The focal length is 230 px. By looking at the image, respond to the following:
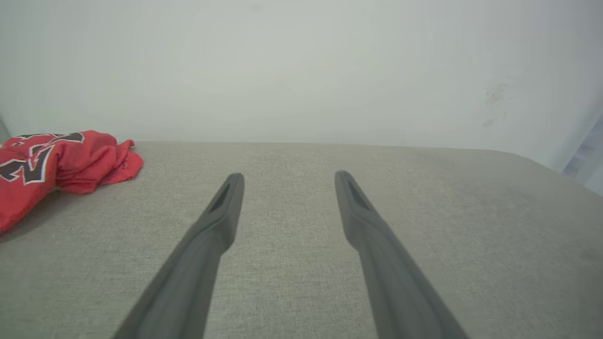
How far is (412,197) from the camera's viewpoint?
33.2 centimetres

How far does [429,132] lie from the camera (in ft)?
2.380

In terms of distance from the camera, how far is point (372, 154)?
0.455 m

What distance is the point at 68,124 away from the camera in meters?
0.565

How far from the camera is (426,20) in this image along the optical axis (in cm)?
56.8

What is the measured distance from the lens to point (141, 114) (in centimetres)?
57.8

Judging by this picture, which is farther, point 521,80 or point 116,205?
point 521,80

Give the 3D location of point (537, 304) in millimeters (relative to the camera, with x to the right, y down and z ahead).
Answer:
(228, 137, 208)

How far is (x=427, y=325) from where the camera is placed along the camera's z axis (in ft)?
0.157

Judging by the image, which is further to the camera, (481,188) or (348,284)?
(481,188)

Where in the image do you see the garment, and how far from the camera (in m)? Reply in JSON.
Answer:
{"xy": [56, 165], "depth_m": 0.238}

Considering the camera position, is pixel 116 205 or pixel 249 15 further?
pixel 249 15

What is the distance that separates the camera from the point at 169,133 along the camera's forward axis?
610 millimetres

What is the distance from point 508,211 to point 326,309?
31.4cm

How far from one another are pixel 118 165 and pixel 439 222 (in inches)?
17.44

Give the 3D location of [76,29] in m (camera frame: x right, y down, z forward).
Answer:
(-0.490, -0.292, 0.470)

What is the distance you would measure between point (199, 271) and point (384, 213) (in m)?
0.268

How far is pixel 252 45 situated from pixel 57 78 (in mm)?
466
